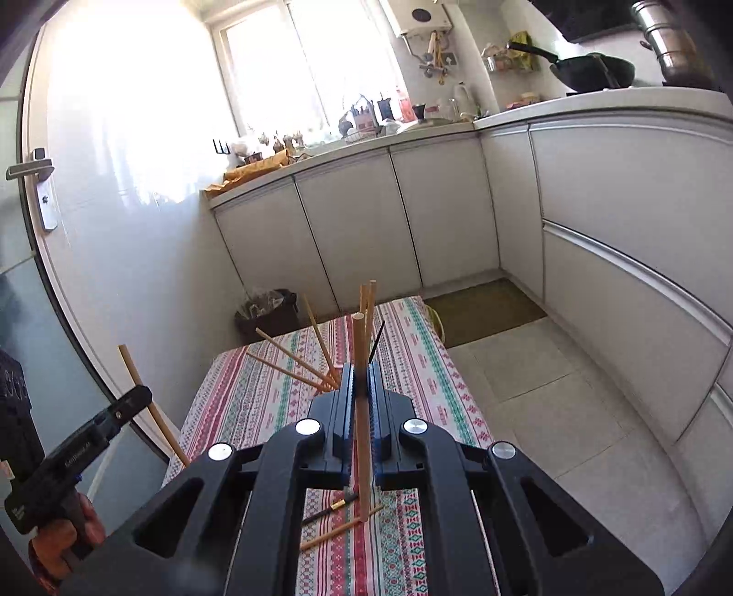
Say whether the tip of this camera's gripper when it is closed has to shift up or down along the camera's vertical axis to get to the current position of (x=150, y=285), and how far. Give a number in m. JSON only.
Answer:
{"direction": "up", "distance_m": 0.087}

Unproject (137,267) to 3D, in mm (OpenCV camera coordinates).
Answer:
(-617, -100, 594)

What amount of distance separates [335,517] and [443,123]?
1.37 m

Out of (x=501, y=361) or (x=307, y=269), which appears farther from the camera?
(x=307, y=269)

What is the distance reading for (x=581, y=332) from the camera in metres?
0.68

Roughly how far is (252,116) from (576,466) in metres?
2.22

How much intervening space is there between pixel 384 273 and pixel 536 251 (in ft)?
2.11

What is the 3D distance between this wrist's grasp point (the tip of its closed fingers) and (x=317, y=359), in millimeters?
504

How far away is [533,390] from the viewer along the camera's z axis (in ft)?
2.28

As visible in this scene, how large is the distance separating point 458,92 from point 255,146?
1.22 m

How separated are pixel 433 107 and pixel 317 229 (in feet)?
3.24

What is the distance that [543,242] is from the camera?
0.79 m

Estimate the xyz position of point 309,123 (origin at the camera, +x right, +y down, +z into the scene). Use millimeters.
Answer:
(-319, -1104, 1460)

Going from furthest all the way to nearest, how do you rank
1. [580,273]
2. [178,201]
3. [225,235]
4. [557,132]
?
1. [225,235]
2. [178,201]
3. [580,273]
4. [557,132]

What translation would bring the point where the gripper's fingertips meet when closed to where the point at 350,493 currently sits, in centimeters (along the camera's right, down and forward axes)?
(-1.6, 21.8, 18.8)

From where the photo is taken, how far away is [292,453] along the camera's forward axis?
0.07 metres

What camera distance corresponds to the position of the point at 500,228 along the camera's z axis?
3.602ft

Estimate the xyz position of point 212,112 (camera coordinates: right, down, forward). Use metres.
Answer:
(-0.823, -1.051, 1.133)

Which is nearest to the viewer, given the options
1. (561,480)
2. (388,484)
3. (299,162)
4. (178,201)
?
(388,484)

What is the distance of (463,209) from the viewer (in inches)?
43.36

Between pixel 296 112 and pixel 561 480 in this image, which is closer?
pixel 561 480

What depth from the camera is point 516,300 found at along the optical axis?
1.09 meters

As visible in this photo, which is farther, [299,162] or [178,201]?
[299,162]

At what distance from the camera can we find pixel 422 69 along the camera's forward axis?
1.21 meters

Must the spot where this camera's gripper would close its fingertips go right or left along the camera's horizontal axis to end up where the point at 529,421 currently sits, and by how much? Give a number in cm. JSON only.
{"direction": "right", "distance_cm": 45.0}

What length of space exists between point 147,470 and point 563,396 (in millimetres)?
1038

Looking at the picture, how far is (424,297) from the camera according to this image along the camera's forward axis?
1.29m
